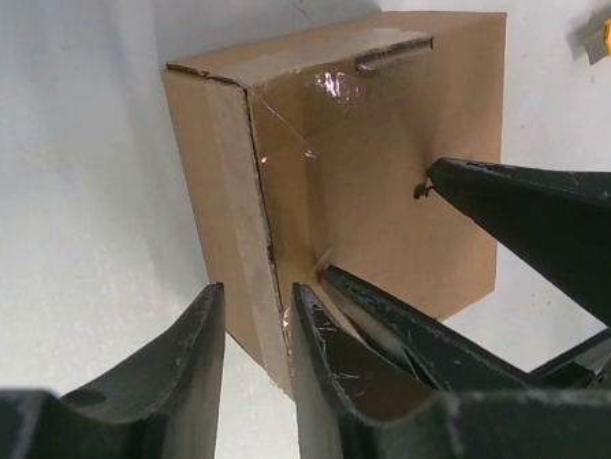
the spot at pixel 8,280 depth	0.172 meters.
farther of the spot at pixel 120,340 and the spot at pixel 19,221	The spot at pixel 120,340.
3D distance between the spot at pixel 466,127 and the spot at pixel 243,452	0.186 meters.
the spot at pixel 286,130 to the spot at pixel 409,261 straight line	0.073 meters.
proximity winner the spot at pixel 466,127 vs the spot at pixel 286,130	The spot at pixel 286,130.
estimated depth of the spot at pixel 409,261	0.191 meters.
est. distance the spot at pixel 120,340 to the spot at pixel 8,280	0.050 meters.
estimated depth of the spot at pixel 243,452	0.264 meters.
